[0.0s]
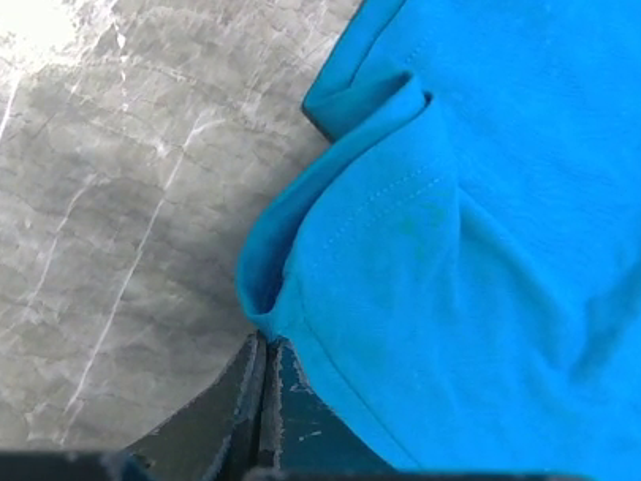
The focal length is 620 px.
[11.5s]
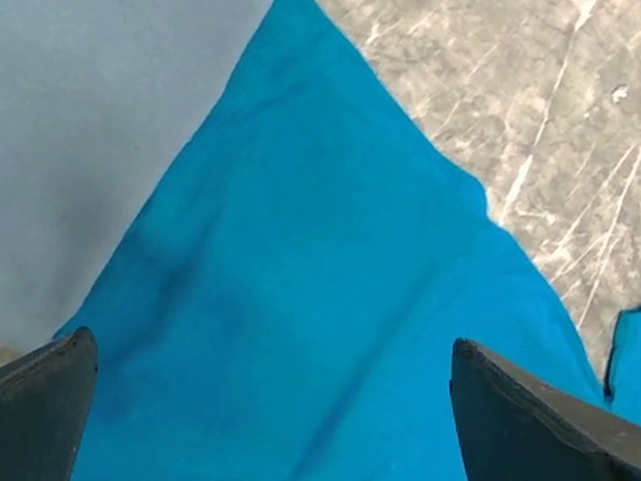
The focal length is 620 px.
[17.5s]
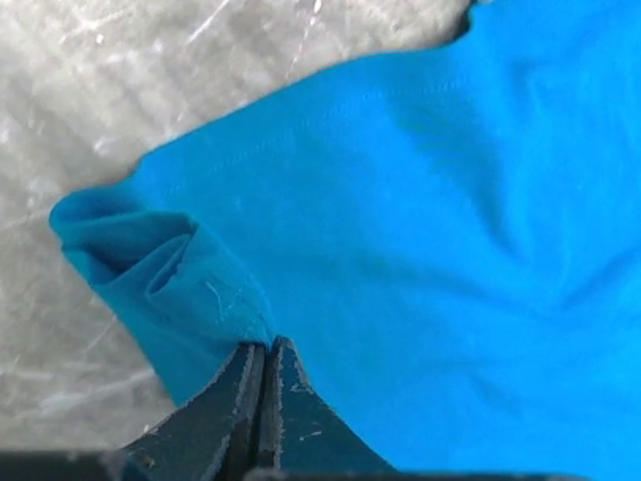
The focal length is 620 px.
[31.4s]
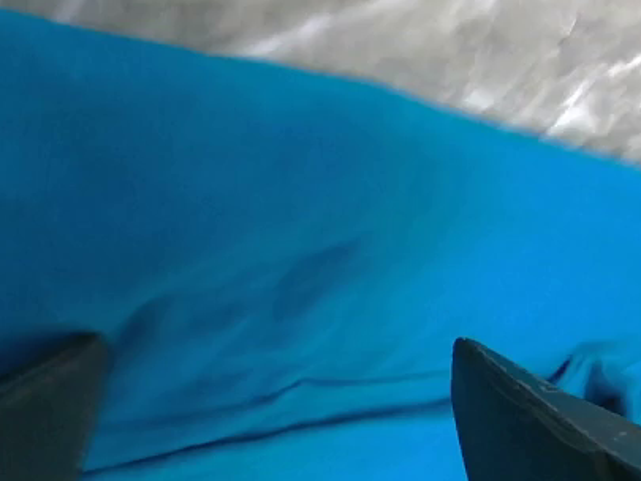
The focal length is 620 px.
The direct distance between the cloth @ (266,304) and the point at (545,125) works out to 11cm.
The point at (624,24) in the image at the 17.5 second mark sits 26cm from the camera.
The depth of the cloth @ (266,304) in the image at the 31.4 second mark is 17cm.
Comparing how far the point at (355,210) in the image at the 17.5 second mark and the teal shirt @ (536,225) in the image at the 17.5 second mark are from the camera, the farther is the teal shirt @ (536,225) in the image at the 17.5 second mark.
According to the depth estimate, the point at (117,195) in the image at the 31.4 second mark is 13cm from the camera.
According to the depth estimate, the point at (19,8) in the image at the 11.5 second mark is 19cm from the camera.
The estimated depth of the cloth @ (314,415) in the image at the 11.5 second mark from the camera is 32cm.
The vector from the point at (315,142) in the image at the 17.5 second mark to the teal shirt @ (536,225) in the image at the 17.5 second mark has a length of 12cm.
